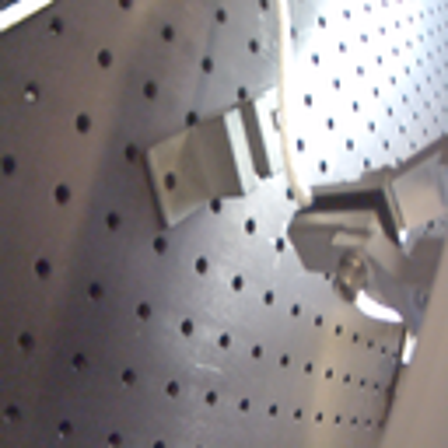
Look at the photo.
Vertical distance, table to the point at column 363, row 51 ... 0.0 centimeters.
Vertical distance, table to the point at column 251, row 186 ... 2.8 centimeters.
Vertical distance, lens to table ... 15.5 centimeters.
